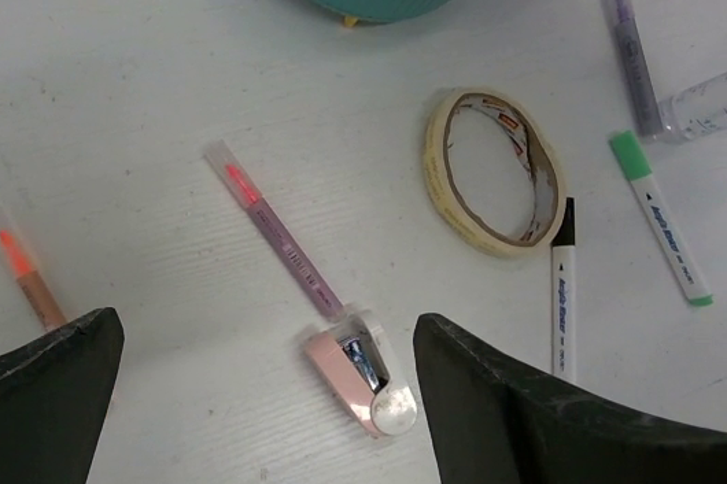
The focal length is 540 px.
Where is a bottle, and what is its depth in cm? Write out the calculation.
Location: (701, 110)
Edge pixels: (691, 88), (705, 134)
Apparent size = √((705 − 691)² + (134 − 88)²) = 48 px
Physical size ≈ 2.9 cm
Depth = focal length × physical size ÷ apparent size = 540 × 2.9 ÷ 48 = 32.6 cm
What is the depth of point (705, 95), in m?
0.32
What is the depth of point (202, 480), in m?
0.29
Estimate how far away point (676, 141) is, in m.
0.35
